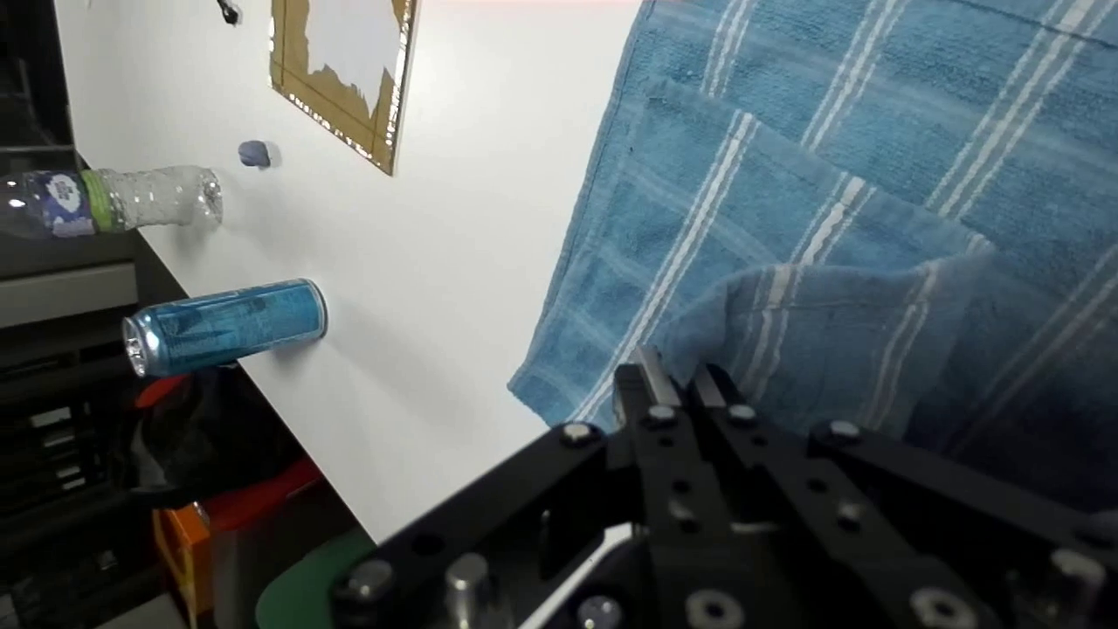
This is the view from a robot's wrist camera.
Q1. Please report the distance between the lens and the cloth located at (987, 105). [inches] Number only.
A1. 8.7

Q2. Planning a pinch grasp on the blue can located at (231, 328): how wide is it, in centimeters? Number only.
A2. 6.6

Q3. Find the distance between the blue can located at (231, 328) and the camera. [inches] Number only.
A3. 21.7

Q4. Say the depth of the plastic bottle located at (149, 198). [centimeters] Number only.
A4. 68.7

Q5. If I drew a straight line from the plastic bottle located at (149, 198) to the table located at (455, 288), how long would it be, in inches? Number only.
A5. 18.2

